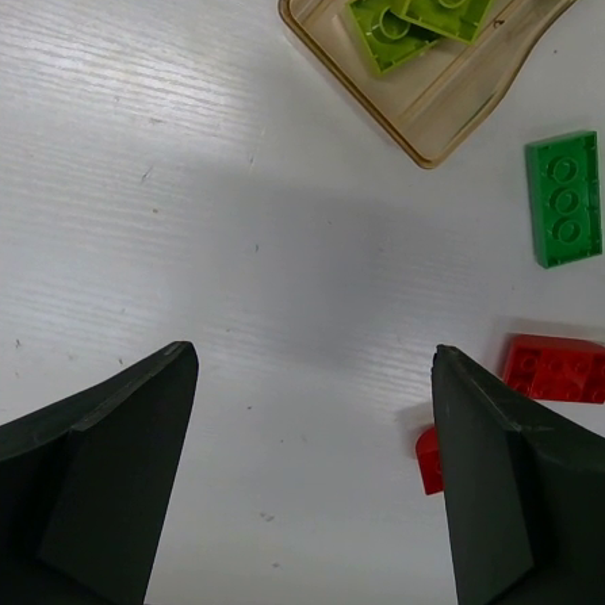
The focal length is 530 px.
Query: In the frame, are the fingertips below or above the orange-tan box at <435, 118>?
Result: below
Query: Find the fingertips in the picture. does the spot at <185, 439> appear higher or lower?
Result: lower
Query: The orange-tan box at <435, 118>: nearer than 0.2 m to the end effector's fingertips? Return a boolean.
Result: true
